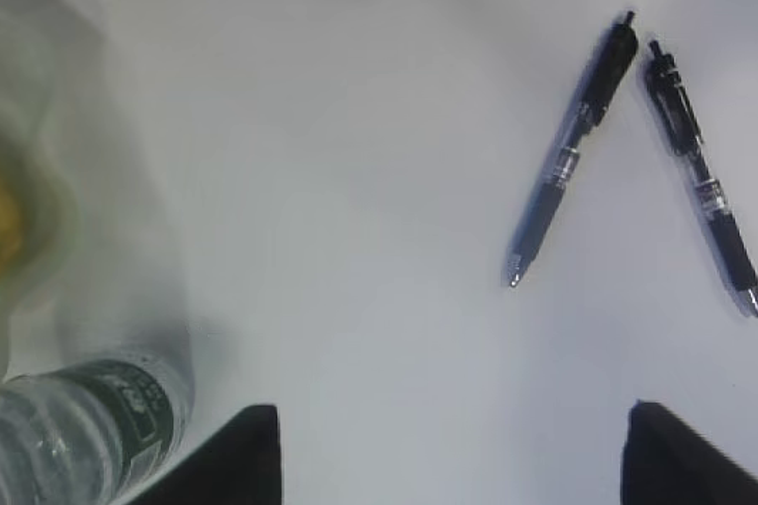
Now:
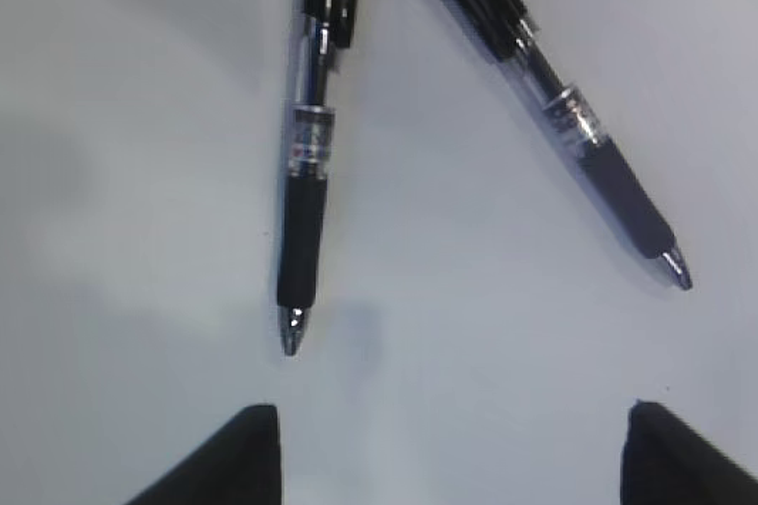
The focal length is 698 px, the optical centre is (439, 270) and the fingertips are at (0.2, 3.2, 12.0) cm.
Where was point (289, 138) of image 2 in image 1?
[553, 163]
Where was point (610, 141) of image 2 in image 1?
[731, 215]
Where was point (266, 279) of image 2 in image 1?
[509, 239]
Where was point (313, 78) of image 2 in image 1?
[574, 136]
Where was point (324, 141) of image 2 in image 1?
[571, 168]
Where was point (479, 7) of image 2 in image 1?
[674, 125]
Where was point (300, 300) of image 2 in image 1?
[528, 254]
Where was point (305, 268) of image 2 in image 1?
[536, 236]
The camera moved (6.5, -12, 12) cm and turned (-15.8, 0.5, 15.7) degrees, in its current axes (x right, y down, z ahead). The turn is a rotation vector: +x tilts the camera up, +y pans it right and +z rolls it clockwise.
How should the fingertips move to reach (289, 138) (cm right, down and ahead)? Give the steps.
Match in image 1: (553, 163)
Lens distortion: small
Without the rotation = (553, 163) rotated by (15.8, -0.5, -15.7) degrees = (493, -75)
Shift in y = -75 - 138 = -213 px
Pixels from centre = -75 - 270 = -345 px
Depth = (focal length * move down - pixels from centre * move ahead) / shift = (698 * (-12) - (-345) * 12) / (-213) = (-8376 - (-4140)) / (-213) = -4236 / (-213) = 19.9 cm
Right of the camera = (x - centre x) * depth / focal length = (289 - 439) * 19.9 / 698 = -4.3 cm
Down from the camera = (y - centre y) * depth / focal length = (138 - 270) * 19.9 / 698 = -3.8 cm
From the fingertips = (right, down, depth) - fingertips = (-4.3, -3.8, 19.9) - (0.2, 3.2, 12.0) = (-4.5, -7.0, 7.9) cm
Between the fingers? no
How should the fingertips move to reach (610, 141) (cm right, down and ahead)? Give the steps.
Match in image 1: (731, 215)
Lens distortion: small
Without the rotation = (731, 215) rotated by (15.8, -0.5, -15.7) degrees = (691, -70)
Shift in y = -70 - 141 = -211 px
Pixels from centre = -70 - 270 = -340 px
Depth = (focal length * move down - pixels from centre * move ahead) / shift = (698 * (-12) - (-340) * 12) / (-211) = (-8376 - (-4080)) / (-211) = -4296 / (-211) = 20.4 cm
Right of the camera = (x - centre x) * depth / focal length = (610 - 439) * 20.4 / 698 = 5.0 cm
Down from the camera = (y - centre y) * depth / focal length = (141 - 270) * 20.4 / 698 = -3.8 cm
From the fingertips = (right, down, depth) - fingertips = (5.0, -3.8, 20.4) - (0.2, 3.2, 12.0) = (4.8, -7.0, 8.4) cm
Between the fingers? no
